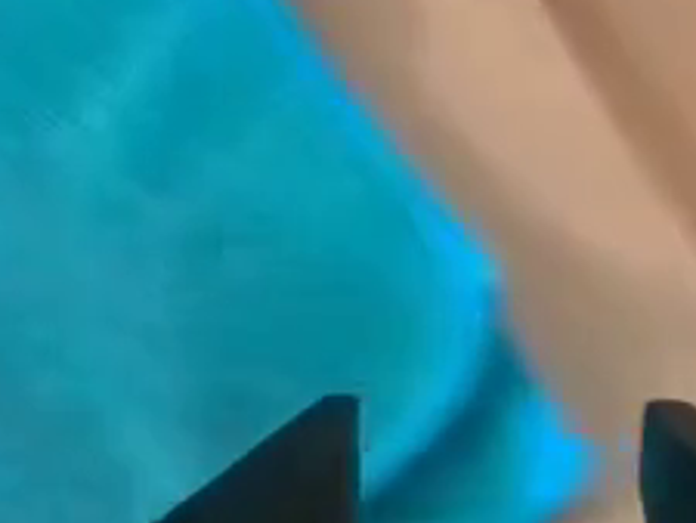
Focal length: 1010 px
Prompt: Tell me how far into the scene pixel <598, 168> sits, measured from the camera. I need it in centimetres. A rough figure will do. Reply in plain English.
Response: Pixel <598, 168> is at a depth of 16 cm.

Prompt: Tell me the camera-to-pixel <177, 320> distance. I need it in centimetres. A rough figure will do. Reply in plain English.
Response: The camera is separated from pixel <177, 320> by 17 cm.

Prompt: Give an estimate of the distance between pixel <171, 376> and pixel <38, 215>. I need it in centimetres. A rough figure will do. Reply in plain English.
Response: The distance separating pixel <171, 376> and pixel <38, 215> is roughly 4 cm.

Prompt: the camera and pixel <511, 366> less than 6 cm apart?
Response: no

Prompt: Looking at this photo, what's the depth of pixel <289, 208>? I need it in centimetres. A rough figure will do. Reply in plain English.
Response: Relative to the camera, pixel <289, 208> sits at a depth of 17 cm.

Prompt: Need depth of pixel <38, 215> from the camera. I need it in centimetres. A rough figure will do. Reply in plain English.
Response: Seen from the camera, pixel <38, 215> lies at a depth of 18 cm.

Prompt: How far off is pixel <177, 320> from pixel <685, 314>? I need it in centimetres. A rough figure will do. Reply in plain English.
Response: From pixel <685, 314> to pixel <177, 320> it is 8 cm.

